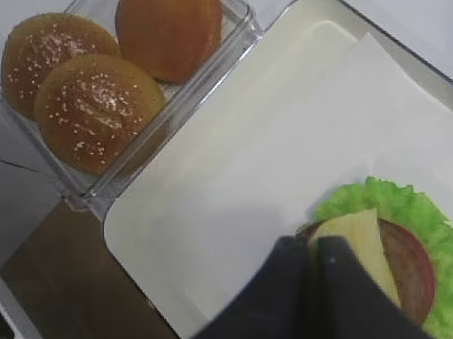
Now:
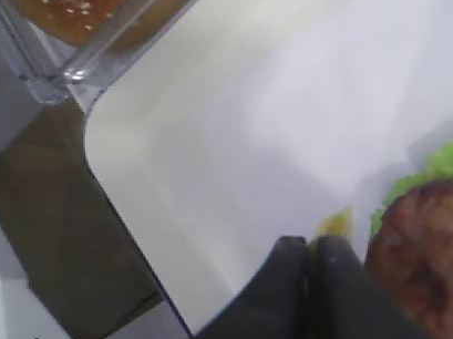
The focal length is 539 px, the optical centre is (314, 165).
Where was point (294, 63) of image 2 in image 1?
[233, 169]
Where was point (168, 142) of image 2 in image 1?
[157, 228]
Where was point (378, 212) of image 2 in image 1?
hidden
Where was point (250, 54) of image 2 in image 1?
[206, 166]
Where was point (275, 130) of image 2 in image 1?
[225, 211]
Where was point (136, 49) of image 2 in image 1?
[134, 172]
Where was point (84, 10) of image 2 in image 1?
[100, 152]
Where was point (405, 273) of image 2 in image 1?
hidden
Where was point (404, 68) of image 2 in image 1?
[299, 164]
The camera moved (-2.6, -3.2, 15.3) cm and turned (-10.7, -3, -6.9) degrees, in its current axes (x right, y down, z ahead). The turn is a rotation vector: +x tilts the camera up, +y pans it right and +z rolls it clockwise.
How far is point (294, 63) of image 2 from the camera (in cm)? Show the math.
Match in image 1: (233, 169)
Lens distortion: small
Corrected for the turn = (233, 169) rotated by (10.7, 3, 6.9) degrees = (267, 60)
Parallax in x = 267 - 294 = -27 px
Pixels from centre = 267 - 314 = -47 px
Depth = (focal length * move right - pixels from centre * move ahead) / parallax = (539 * (-2.6) - (-47) * 15.3) / (-27) = (-1401.4 - (-719.1)) / (-27) = -682.3 / (-27) = 25.3 cm
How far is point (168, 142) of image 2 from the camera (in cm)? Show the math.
Match in image 1: (157, 228)
Lens distortion: small
Corrected for the turn = (157, 228) rotated by (10.7, 3, 6.9) degrees = (187, 110)
Parallax in y = 110 - 142 = -32 px
Pixels from centre = 110 - 165 = -55 px
Depth = (focal length * move down - pixels from centre * move ahead) / parallax = (539 * (-3.2) - (-55) * 15.3) / (-32) = (-1724.8 - (-841.5)) / (-32) = -883.3 / (-32) = 27.6 cm
